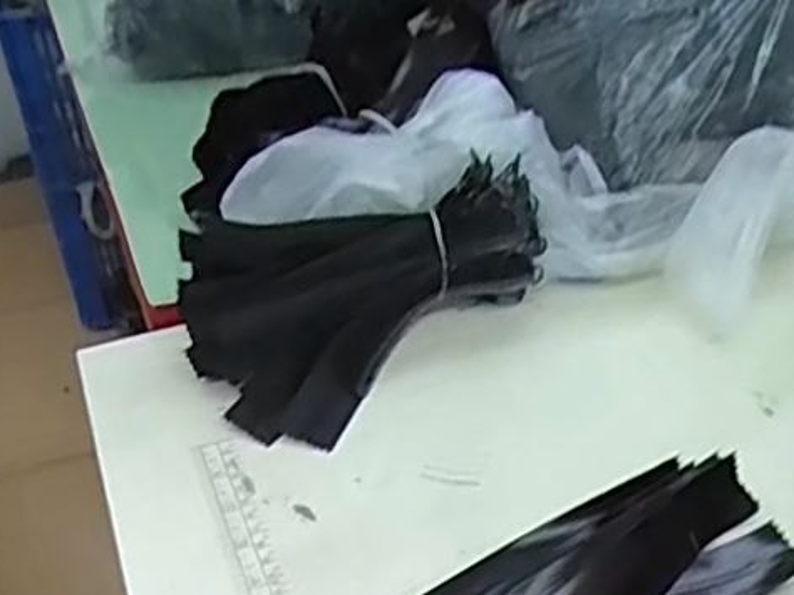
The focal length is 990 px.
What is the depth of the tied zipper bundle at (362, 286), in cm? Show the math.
Endpoints: (187, 354), (539, 270)
Physical size ≈ 20.7 cm
Size in pixels = sqrt((539 - 187)^2 + (354 - 270)^2) = 362 px
Distance = focal length * physical size / size in pixels = 990 * 20.7 / 362 = 56.6 cm
